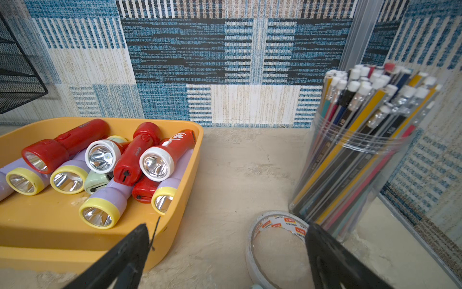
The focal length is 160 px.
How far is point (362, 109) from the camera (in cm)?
13.3
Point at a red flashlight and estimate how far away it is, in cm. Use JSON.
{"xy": [146, 135], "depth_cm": 28.9}
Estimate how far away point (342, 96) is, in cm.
14.2
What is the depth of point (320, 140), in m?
0.177
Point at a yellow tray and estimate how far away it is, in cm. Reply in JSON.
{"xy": [47, 240], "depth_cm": 21.0}
